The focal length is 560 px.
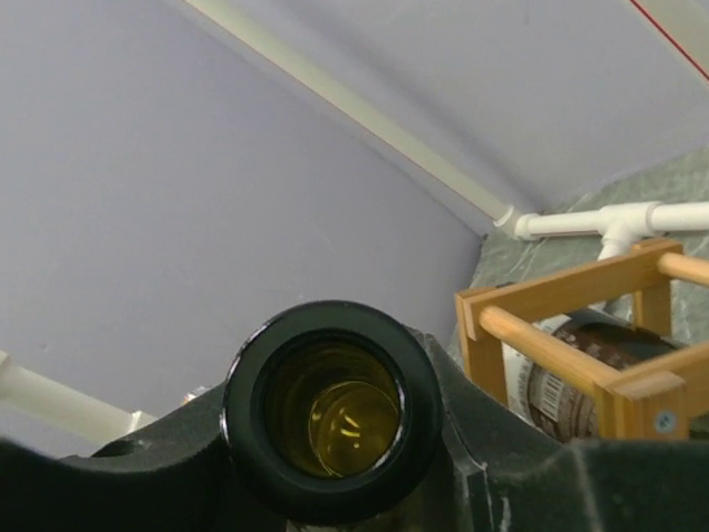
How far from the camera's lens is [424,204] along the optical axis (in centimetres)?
81.7

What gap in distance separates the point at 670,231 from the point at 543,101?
19.0 cm

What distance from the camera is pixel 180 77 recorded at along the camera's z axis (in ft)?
2.26

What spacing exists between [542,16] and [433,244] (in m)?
0.36

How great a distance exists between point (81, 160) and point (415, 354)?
0.62m

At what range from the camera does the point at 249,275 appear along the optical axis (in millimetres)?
671

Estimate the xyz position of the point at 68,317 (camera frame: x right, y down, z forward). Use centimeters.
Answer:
(-28.7, 5.2, 57.4)

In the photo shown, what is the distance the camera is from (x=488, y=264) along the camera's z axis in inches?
30.30

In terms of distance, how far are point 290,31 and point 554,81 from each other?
1.020 feet

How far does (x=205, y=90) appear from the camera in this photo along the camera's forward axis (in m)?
0.70

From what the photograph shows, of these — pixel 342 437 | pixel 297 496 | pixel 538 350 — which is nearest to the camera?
pixel 297 496

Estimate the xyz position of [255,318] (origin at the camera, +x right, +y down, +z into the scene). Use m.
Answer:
(-0.114, 0.062, 0.663)

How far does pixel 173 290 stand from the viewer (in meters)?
0.63

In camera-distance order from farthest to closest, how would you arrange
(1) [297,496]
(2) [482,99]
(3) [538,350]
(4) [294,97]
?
1. (4) [294,97]
2. (2) [482,99]
3. (3) [538,350]
4. (1) [297,496]

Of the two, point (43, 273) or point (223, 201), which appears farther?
point (223, 201)

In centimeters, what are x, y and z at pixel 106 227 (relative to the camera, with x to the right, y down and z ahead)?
(-26.3, -4.0, 61.1)

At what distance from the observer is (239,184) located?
691mm

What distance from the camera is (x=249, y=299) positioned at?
0.66 m

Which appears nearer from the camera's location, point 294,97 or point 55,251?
point 55,251

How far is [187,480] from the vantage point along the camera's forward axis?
64 mm

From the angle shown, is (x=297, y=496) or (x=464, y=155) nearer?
(x=297, y=496)

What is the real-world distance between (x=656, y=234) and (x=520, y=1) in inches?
9.79

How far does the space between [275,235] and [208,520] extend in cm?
63.6
